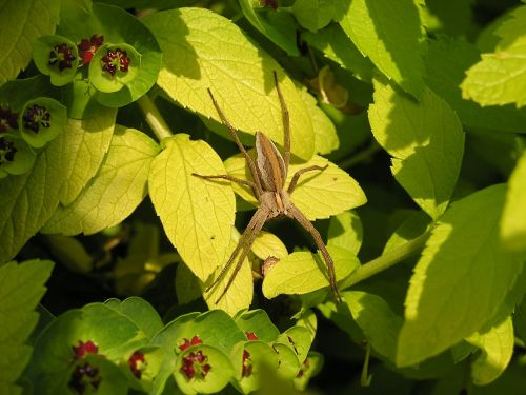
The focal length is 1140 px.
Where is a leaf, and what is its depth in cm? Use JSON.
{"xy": [226, 76], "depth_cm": 23.1}
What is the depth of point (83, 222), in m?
0.221
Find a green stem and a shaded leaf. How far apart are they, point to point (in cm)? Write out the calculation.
Green stem: pixel (386, 260), depth ≈ 22.7 cm
Shaded leaf: pixel (419, 144), depth ≈ 22.7 cm
Difference in the image plane ≈ 2.4 cm
Depth difference = 22.7 - 22.7 = 0.0 cm
Total distance = √(difference in the image plane² + depth difference²) = √(2.4² + 0.0²) = 2.4 cm
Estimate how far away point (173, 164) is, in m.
0.223
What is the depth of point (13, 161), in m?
0.216
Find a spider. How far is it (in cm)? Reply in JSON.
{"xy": [268, 194], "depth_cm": 23.7}
